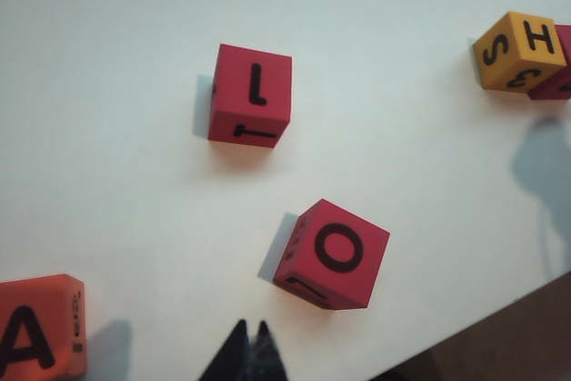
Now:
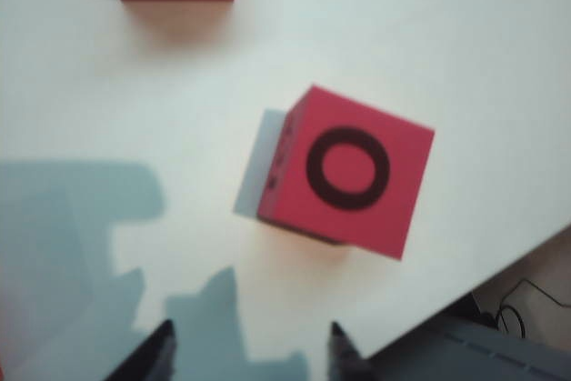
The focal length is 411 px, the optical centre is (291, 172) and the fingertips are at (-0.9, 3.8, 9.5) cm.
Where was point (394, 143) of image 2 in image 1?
[366, 237]
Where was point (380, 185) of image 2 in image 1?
[357, 260]
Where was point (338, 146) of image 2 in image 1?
[334, 234]
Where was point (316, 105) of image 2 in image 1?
[322, 209]
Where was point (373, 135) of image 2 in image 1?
[354, 231]
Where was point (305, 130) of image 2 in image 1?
[315, 223]
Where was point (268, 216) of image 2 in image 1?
[285, 275]
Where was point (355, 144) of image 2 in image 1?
[344, 234]
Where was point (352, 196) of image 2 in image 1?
[340, 264]
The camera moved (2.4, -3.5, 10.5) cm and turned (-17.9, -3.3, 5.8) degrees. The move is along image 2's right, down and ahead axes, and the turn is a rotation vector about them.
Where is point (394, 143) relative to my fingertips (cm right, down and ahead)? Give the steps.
Match in image 1: (366, 237)
Lens distortion: small
Corrected for the turn = (366, 237) rotated by (17.9, 3.3, -5.8) degrees = (391, 98)
Parallax in y = 98 - 143 = -45 px
Pixels from centre = 98 - 172 = -74 px
Depth = (focal length * move down - pixels from centre * move ahead) / parallax = (411 * (-3.5) - (-74) * 10.5) / (-45) = (-1438.5 - (-777)) / (-45) = -661.5 / (-45) = 14.7 cm
Right of the camera = (x - centre x) * depth / focal length = (394 - 291) * 14.7 / 411 = 3.7 cm
Down from the camera = (y - centre y) * depth / focal length = (143 - 172) * 14.7 / 411 = -1.0 cm
Offset = (right, down, depth) - fingertips = (3.7, -1.0, 14.7) - (-0.9, 3.8, 9.5) = (4.6, -4.8, 5.2) cm
Between the fingers? no
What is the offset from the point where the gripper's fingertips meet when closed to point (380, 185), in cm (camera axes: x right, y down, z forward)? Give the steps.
Match in image 1: (357, 260)
Lens distortion: small
Corrected for the turn = (357, 260) rotated by (17.9, 3.3, -5.8) degrees = (383, 122)
Parallax in y = 122 - 185 = -63 px
Pixels from centre = 122 - 172 = -50 px
Depth = (focal length * move down - pixels from centre * move ahead) / parallax = (411 * (-3.5) - (-50) * 10.5) / (-63) = (-1438.5 - (-525)) / (-63) = -913.5 / (-63) = 14.5 cm
Right of the camera = (x - centre x) * depth / focal length = (380 - 291) * 14.5 / 411 = 3.1 cm
Down from the camera = (y - centre y) * depth / focal length = (185 - 172) * 14.5 / 411 = 0.5 cm
Offset = (right, down, depth) - fingertips = (3.1, 0.5, 14.5) - (-0.9, 3.8, 9.5) = (4.0, -3.3, 5.0) cm
Between the fingers? no
